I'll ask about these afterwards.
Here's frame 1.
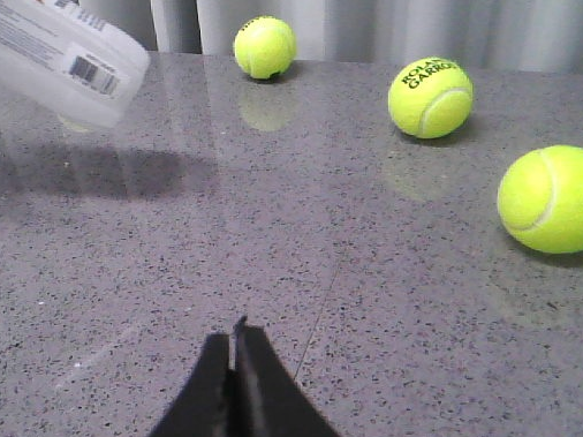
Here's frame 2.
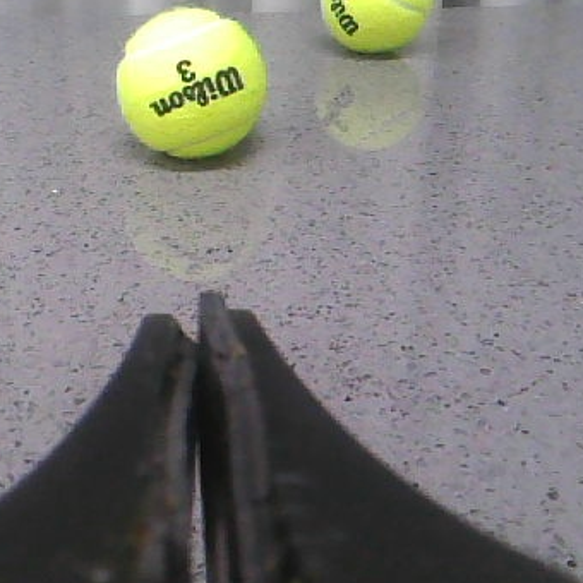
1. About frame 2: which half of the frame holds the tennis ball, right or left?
Left
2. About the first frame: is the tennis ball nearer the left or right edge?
Right
